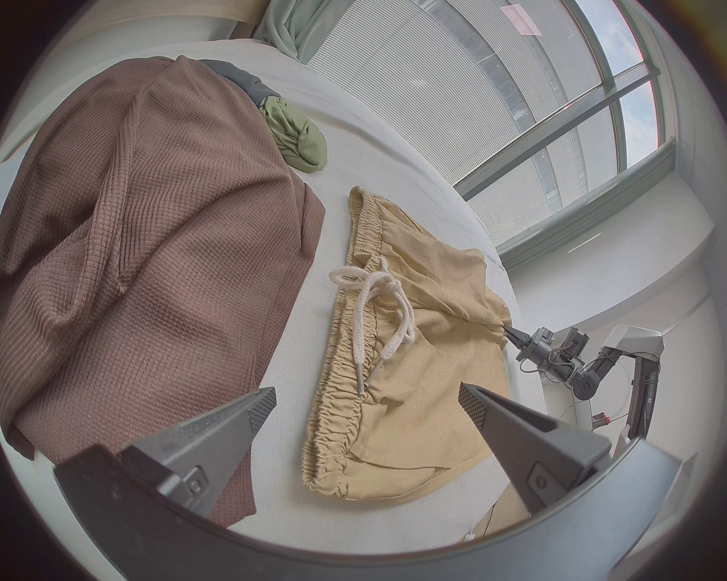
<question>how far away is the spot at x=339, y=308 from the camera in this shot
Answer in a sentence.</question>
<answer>Its depth is about 166 millimeters.</answer>
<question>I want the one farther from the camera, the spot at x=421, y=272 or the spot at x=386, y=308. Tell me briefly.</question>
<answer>Probably the spot at x=421, y=272.</answer>
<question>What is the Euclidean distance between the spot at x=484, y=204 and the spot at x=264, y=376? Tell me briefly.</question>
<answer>Just about 1737 millimeters.</answer>
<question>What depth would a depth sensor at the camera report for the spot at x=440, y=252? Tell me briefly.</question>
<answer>About 296 millimeters.</answer>
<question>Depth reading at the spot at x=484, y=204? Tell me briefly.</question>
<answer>1309 millimeters or so.</answer>
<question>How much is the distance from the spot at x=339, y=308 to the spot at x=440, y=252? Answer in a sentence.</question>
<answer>They're about 209 millimeters apart.</answer>
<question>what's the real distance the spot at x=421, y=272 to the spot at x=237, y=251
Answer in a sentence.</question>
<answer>That's roughly 199 millimeters.</answer>
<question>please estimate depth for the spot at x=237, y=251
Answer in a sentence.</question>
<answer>I'd say 115 millimeters.</answer>
